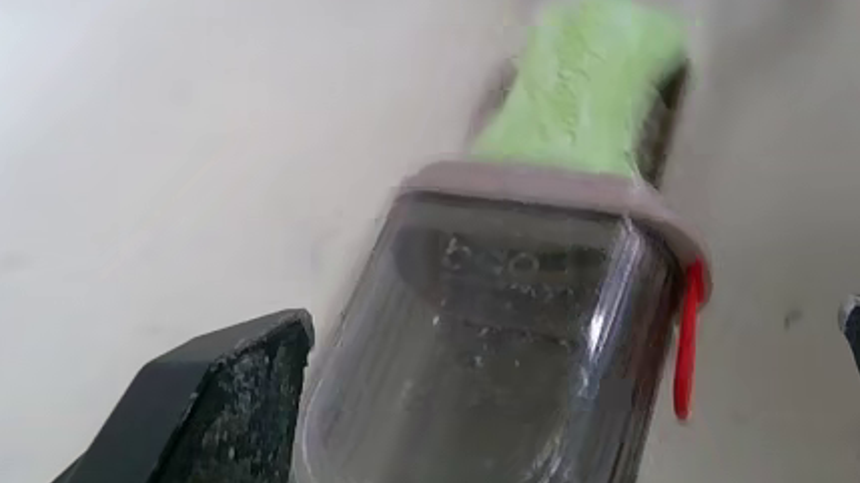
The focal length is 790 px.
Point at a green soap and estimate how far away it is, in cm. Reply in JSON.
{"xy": [598, 55], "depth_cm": 20.5}
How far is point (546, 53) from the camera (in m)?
0.210
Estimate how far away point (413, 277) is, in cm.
15.7
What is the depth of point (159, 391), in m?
0.071
